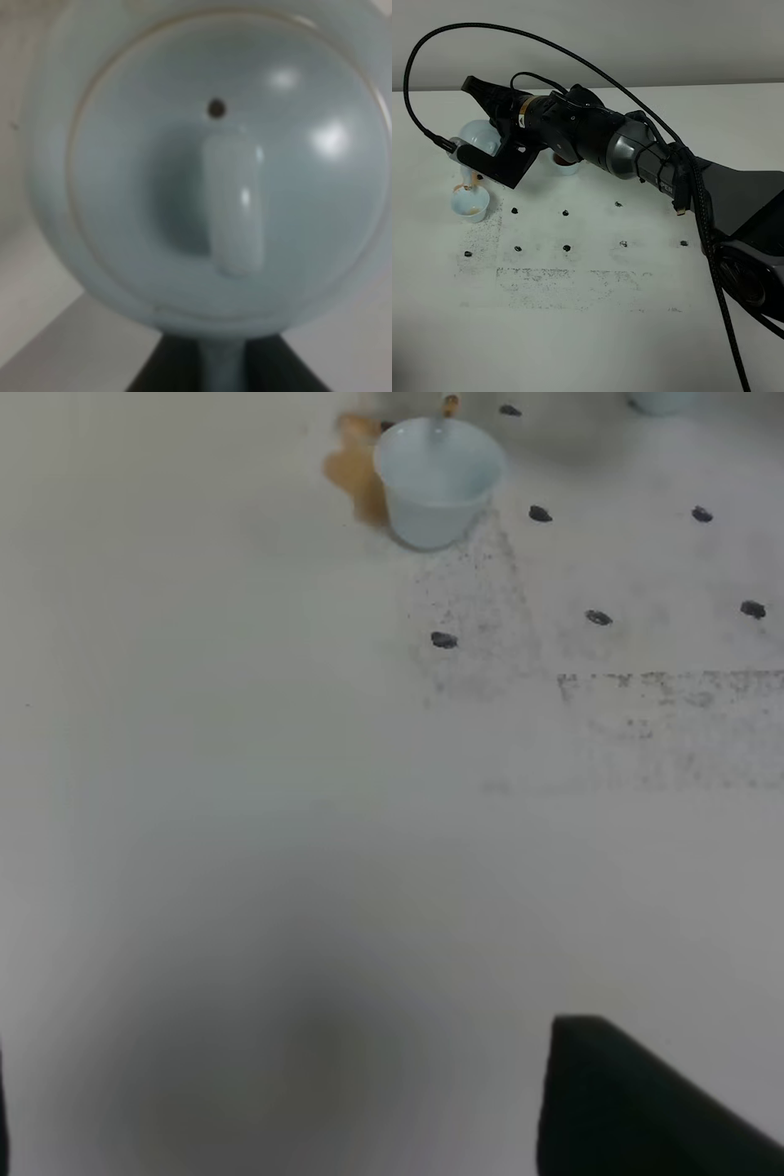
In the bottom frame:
Seen from the wrist camera, the brown tea stain at (350, 470) is offset from the fingertips by 46 mm right.
In image space, the end effector points at the brown tea stain at (350, 470) after moving up.
